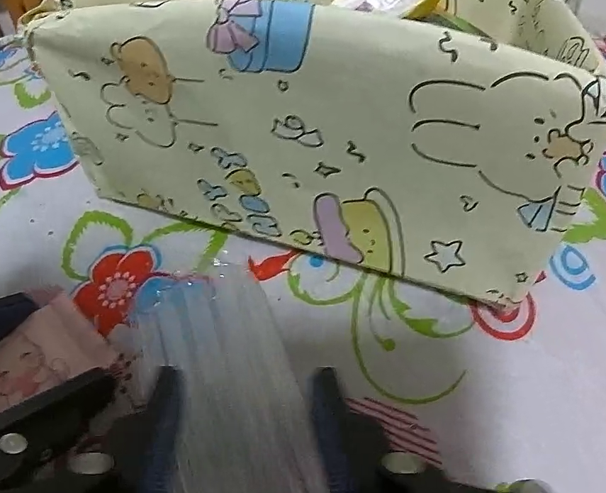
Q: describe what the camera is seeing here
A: A pale yellow box with cartoon prints sits on a white floral tablecloth, with a clear plastic item, a pink item and dark gripper parts in the foreground.
Q: Need depth of the pale yellow cartoon-print fabric box at (320, 125) from the camera. (in centimeters) Round it. Write numbers in words.
A: Twelve centimetres
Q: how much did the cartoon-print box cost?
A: Can't tell from a photo.
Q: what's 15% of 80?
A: 15% of 80 is 12.
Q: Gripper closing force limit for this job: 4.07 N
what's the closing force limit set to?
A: The closing force limit is 4.07 N.
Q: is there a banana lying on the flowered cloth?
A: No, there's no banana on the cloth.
